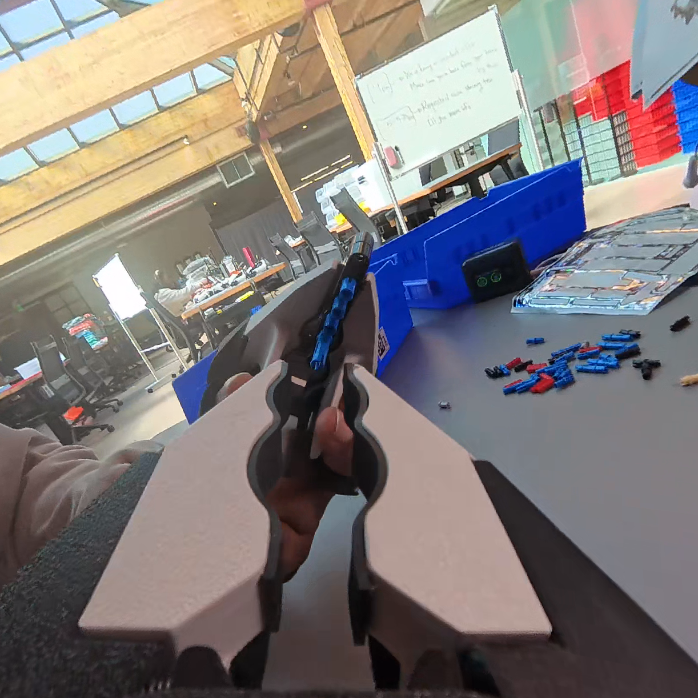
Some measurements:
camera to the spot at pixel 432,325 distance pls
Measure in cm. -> 64.7 cm
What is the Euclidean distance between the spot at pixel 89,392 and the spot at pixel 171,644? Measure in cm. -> 545.3 cm
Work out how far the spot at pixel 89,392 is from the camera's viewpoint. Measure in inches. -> 185.9 in
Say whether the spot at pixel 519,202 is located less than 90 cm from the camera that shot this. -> Yes
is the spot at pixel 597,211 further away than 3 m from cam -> Yes
